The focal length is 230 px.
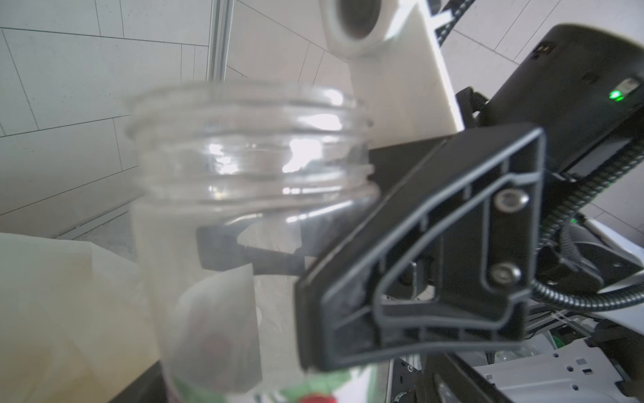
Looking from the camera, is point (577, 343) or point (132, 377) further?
point (577, 343)

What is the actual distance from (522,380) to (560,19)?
51.5 cm

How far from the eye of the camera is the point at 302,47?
0.527 meters

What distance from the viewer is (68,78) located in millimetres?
347

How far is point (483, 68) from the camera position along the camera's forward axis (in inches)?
17.50

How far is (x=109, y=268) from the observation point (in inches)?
6.25

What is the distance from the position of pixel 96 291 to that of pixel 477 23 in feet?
2.037

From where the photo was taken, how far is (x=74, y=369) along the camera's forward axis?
0.588ft

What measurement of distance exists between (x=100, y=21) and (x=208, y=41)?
229 mm

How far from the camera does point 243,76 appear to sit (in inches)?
23.57

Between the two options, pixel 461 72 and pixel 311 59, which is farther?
pixel 311 59

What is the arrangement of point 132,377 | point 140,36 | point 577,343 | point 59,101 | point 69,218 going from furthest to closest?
1. point 69,218
2. point 140,36
3. point 59,101
4. point 577,343
5. point 132,377

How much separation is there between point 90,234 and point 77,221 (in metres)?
0.055

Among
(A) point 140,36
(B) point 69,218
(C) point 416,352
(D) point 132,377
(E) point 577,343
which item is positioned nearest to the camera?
(C) point 416,352

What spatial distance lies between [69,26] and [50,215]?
12.55 inches

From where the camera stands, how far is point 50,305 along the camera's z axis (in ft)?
0.501

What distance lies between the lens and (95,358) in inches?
6.93

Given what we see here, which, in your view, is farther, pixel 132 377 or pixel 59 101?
pixel 59 101

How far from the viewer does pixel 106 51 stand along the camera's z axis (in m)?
0.377

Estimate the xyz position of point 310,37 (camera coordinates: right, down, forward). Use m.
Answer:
(-0.027, -0.336, 0.514)

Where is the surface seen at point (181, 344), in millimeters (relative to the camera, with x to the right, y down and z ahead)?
(-39, 37, 59)

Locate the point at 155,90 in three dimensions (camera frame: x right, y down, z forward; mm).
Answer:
(-364, -226, 488)

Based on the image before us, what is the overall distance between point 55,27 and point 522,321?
1.837 ft
